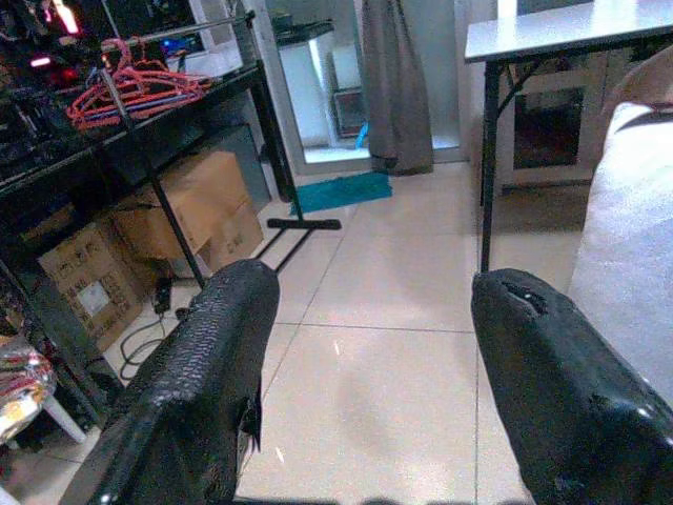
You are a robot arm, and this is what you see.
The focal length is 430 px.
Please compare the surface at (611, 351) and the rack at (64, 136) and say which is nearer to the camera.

That's the surface at (611, 351).

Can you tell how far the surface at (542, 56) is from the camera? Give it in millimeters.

Around 939mm.

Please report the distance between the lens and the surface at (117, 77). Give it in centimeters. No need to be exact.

105cm or so.

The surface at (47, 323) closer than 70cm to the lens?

No

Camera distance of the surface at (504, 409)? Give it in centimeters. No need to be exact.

Around 8cm.

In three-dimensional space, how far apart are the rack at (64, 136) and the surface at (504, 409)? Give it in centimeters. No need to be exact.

I get 134cm.

